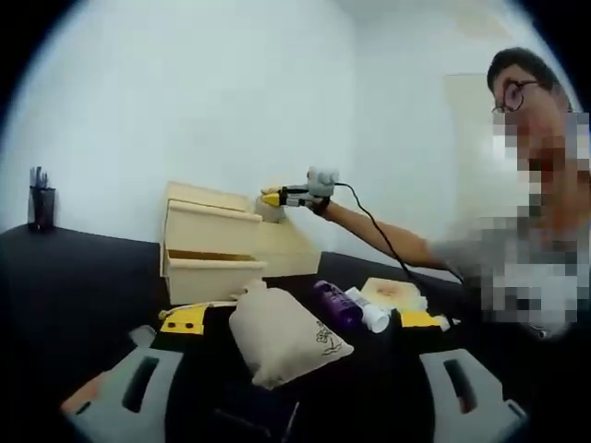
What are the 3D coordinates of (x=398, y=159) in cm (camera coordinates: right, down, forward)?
(41.1, -26.1, 71.1)

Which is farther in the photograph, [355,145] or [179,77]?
[355,145]

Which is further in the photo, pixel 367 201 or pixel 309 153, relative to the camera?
pixel 367 201

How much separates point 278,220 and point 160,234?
33.3 cm

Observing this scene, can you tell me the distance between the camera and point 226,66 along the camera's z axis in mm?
441

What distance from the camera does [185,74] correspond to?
369 mm

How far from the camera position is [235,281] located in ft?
0.760

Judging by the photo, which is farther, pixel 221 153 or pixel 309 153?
pixel 309 153

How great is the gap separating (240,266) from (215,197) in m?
0.127

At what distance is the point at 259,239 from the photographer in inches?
17.00

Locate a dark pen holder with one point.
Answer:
[41,210]

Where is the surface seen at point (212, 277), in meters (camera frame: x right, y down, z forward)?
(-0.103, 0.066, 0.210)

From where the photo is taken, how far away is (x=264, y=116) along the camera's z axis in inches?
22.26

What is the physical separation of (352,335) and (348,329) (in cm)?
1.3

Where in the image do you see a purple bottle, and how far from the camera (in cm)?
(334, 305), 23.1 cm

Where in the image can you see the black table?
(74, 286)

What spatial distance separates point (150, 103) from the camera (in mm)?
333

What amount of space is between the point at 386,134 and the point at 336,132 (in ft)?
0.746

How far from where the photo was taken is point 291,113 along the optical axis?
24.84 inches

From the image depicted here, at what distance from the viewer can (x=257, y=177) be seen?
1.926 feet

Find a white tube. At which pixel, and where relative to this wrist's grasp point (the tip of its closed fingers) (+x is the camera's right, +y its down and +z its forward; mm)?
[366, 313], offset (88, 66, 97)

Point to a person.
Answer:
(531, 268)

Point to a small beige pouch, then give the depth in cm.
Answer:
(269, 211), 52.7 cm
